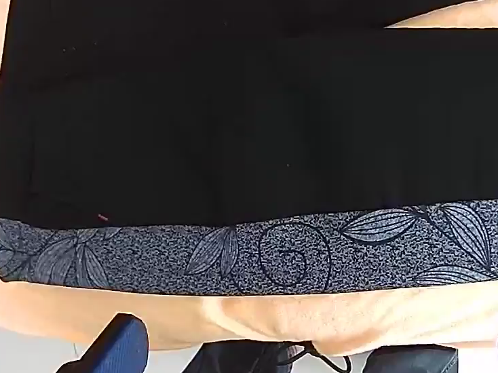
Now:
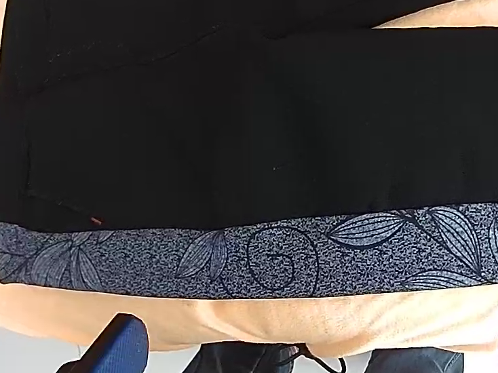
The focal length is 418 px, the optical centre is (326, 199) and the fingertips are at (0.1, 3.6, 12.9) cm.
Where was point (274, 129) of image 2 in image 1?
[285, 126]
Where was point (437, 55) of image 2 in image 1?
[447, 55]
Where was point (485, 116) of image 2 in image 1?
[494, 115]
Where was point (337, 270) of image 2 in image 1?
[350, 266]
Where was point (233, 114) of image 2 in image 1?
[242, 112]
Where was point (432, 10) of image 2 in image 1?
[443, 11]
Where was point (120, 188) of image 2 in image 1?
[127, 185]
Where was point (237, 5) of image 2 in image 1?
[247, 3]
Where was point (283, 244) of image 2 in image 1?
[295, 240]
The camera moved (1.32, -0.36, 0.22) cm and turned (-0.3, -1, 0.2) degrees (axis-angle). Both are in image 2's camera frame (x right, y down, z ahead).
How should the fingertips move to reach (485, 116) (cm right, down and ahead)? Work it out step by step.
Same point in image 1: (494, 115)
Lens distortion: too large to triangulate
Depth by eye ≈ 24.6 cm
Right of the camera ≈ 10.0 cm
Down from the camera ≈ -5.3 cm
From the fingertips = (right, down, depth) - fingertips = (10.0, -5.3, 24.6) - (0.1, 3.6, 12.9) = (9.9, -8.9, 11.7) cm
Is that point where the fingertips would close? no
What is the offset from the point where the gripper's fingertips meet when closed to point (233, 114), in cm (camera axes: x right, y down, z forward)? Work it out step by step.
Same point in image 1: (242, 112)
Lens distortion: too large to triangulate
Depth by eye ≈ 28.9 cm
Right of the camera ≈ -6.6 cm
Down from the camera ≈ -6.1 cm
From the fingertips = (right, down, depth) - fingertips = (-6.6, -6.1, 28.9) - (0.1, 3.6, 12.9) = (-6.7, -9.7, 16.0) cm
Is that point where the fingertips would close? no
